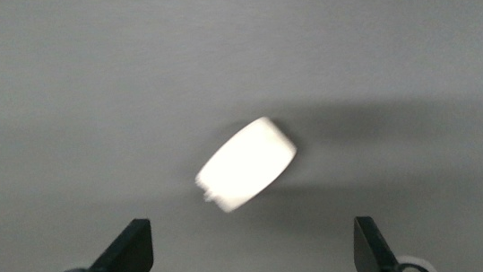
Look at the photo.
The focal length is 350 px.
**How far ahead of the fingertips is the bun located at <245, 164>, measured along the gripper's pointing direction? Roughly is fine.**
That'd be 7 cm.

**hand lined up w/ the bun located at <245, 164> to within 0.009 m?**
no

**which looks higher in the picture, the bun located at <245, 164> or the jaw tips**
The bun located at <245, 164> is higher in the picture.

